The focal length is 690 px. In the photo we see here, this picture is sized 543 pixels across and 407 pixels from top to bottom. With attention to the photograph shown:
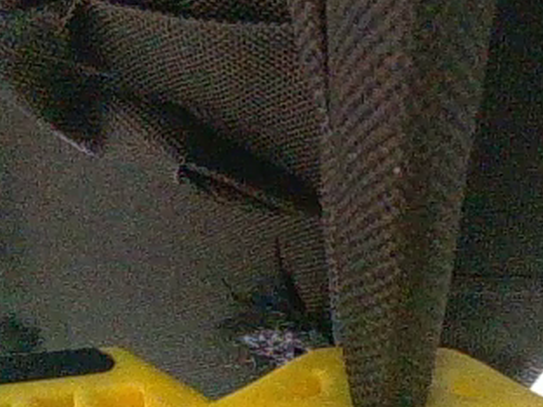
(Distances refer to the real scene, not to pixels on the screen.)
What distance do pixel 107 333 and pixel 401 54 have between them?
0.17m

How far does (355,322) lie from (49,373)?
0.305 ft

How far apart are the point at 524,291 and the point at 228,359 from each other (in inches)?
3.08

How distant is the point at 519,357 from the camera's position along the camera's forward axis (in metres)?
0.13

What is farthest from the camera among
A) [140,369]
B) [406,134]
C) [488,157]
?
[140,369]

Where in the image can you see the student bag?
(89, 94)

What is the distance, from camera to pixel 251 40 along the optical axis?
0.12 m

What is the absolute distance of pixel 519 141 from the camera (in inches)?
4.23

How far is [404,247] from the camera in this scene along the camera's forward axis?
68 millimetres

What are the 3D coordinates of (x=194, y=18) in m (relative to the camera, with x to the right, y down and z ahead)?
(-0.014, -0.034, 0.125)

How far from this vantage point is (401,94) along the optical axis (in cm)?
6.1

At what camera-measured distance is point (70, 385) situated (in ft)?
0.48

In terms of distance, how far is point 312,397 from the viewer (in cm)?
8.1

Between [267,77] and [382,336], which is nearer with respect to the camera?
[382,336]

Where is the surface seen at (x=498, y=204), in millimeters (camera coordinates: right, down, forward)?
(39, 0, 115)

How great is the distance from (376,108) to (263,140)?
2.88 inches

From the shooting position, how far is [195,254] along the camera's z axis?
169mm

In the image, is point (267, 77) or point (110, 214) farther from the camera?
point (110, 214)
